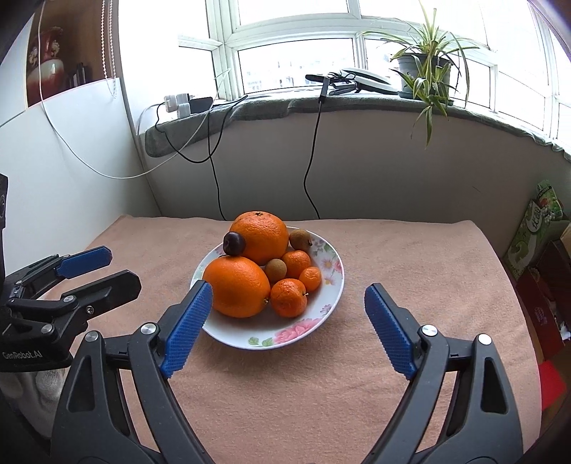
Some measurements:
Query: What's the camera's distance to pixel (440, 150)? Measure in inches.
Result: Around 14.8 inches.
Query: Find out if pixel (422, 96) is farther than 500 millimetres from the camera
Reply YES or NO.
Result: NO.
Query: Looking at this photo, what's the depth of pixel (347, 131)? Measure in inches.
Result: Around 15.9 inches.
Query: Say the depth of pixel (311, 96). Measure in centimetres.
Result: Around 39.2 centimetres.
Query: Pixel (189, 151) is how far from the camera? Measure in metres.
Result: Around 0.493 metres.
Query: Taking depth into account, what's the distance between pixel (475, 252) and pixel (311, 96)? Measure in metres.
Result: Around 0.417 metres.
